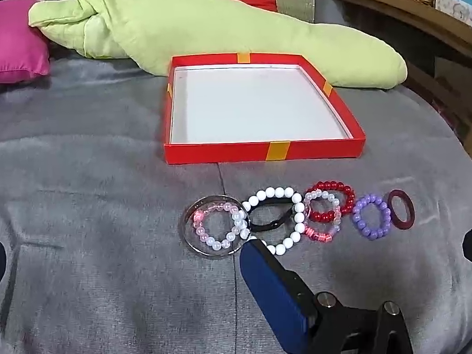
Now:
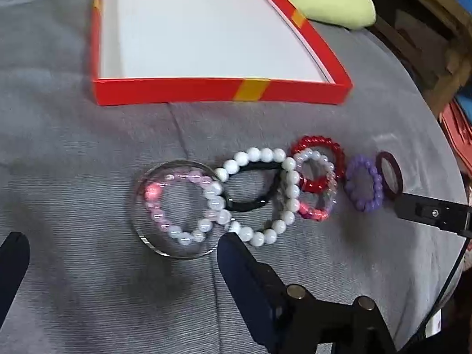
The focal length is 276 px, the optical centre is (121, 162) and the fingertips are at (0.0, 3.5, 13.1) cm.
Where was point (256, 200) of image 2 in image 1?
[270, 223]
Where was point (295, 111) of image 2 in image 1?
[315, 165]
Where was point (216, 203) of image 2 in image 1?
[240, 224]
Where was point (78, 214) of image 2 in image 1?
[146, 228]
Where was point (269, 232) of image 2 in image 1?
[279, 246]
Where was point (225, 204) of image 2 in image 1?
[246, 225]
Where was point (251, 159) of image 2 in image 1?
[267, 195]
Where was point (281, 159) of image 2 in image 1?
[290, 194]
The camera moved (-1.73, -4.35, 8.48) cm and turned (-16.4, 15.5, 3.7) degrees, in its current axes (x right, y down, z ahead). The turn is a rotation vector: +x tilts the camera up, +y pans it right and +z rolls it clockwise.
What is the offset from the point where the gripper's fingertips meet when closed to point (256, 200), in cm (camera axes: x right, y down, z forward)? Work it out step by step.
Same point in image 1: (270, 223)
Lens distortion: too large to triangulate
Estimated depth ≈ 16.5 cm
Right of the camera ≈ 8.9 cm
Down from the camera ≈ 2.5 cm
Offset = (right, down, depth) - fingertips = (8.9, 2.5, 16.5) - (0.0, 3.5, 13.1) = (8.9, -1.0, 3.4) cm
Would the fingertips close on that exact spot? no
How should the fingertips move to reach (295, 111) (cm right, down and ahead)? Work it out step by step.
Same point in image 1: (315, 165)
Lens distortion: too large to triangulate
Estimated depth ≈ 22.0 cm
Right of the camera ≈ 16.4 cm
Down from the camera ≈ -4.8 cm
Offset = (right, down, depth) - fingertips = (16.4, -4.8, 22.0) - (0.0, 3.5, 13.1) = (16.4, -8.3, 8.9) cm
Would the fingertips close on that exact spot? no
